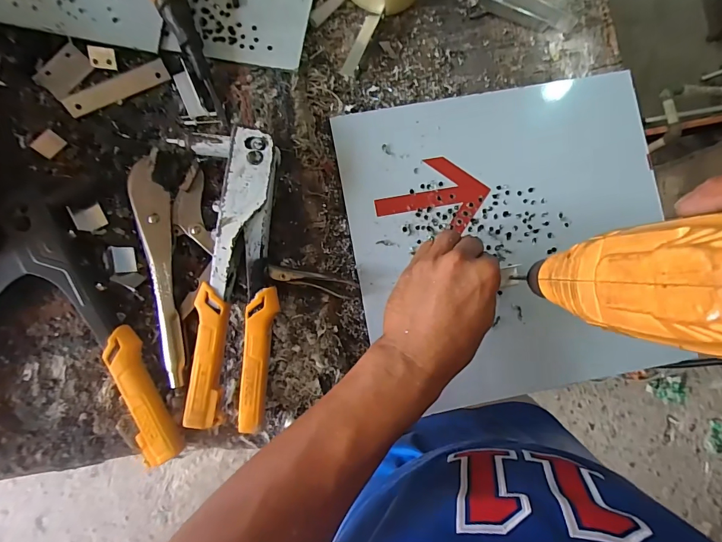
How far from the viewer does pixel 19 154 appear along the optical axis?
0.34 m

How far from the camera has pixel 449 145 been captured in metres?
0.37

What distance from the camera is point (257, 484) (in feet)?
0.77

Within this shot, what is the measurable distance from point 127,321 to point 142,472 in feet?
3.80

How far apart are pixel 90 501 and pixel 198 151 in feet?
4.56

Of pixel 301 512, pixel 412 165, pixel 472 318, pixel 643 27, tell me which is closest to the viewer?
pixel 301 512

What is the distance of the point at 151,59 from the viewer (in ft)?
1.18

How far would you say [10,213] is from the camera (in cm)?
31.6

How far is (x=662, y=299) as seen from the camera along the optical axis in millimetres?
146

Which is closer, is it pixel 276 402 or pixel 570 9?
pixel 276 402

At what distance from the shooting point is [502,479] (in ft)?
0.91

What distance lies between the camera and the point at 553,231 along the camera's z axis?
1.198 feet

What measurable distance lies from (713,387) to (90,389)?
5.719 ft

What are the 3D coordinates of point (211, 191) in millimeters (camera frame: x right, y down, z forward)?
(-135, -71, 349)

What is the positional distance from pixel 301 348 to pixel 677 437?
4.988 ft

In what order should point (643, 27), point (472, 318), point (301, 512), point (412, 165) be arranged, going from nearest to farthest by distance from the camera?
point (301, 512)
point (472, 318)
point (412, 165)
point (643, 27)

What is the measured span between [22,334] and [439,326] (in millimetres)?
349

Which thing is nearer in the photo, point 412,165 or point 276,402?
point 276,402

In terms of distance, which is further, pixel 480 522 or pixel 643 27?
pixel 643 27

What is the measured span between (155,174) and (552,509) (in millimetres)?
385

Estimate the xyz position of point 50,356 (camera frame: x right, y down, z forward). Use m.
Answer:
(-0.265, 0.073, 0.331)

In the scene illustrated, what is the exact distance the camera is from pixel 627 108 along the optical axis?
14.80 inches

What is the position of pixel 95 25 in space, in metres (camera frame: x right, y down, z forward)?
(-0.241, -0.222, 0.352)
